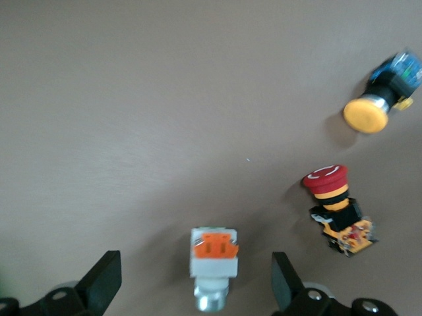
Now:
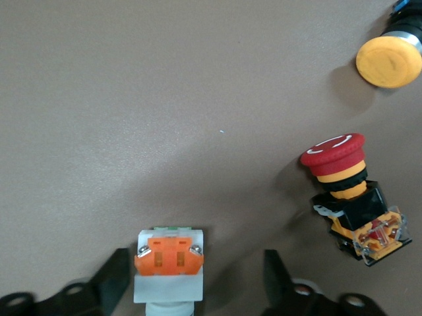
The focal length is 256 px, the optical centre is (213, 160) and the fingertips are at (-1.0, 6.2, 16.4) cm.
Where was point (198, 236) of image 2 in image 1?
[233, 233]
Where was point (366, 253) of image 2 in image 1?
[347, 248]
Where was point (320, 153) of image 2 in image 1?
[317, 178]
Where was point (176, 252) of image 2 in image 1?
[220, 243]
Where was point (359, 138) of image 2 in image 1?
[344, 169]
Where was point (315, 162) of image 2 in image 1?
[313, 184]
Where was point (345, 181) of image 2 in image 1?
[334, 198]
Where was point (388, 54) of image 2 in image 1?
[363, 113]
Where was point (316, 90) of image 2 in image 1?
[314, 132]
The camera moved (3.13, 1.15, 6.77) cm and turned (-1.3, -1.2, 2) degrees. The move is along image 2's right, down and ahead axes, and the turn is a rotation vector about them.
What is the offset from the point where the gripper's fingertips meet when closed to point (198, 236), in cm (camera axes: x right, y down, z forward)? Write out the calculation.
Match in image 1: (233, 233)
Lens distortion: small
With the camera's turn undone = (233, 233) rotated by (1.3, 1.2, -2) degrees = (241, 226)
Shift in x = 241 - 198 = 43 px
Pixels from centre = 241 - 213 = 28 px
Depth = (focal length × move right - pixels from centre × move ahead) / shift = (256 × 3.13 - 28 × 6.77) / 43 = (801.28 - 189.56) / 43 = 611.72 / 43 = 14.2 cm
Right of the camera = (x - centre x) × depth / focal length = (198 - 213) × 14.2 / 256 = -0.8 cm
Down from the camera = (y - centre y) × depth / focal length = (236 - 160) × 14.2 / 256 = 4.2 cm
Offset = (right, down, depth) - fingertips = (-0.8, 4.2, 14.2) - (-1.0, 6.2, 16.4) = (0.2, -2.0, -2.2) cm
Is that point where the fingertips would close? no
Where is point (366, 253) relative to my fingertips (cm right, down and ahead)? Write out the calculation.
Match in image 1: (347, 248)
Lens distortion: small, but the shift is too small to rely on once the turn is undone
Depth by eye ≈ 15.5 cm
Right of the camera ≈ 9.4 cm
Down from the camera ≈ 5.7 cm
Offset = (right, down, depth) - fingertips = (9.4, 5.7, 15.5) - (-1.0, 6.2, 16.4) = (10.4, -0.5, -0.9) cm
Is that point where the fingertips would close? no
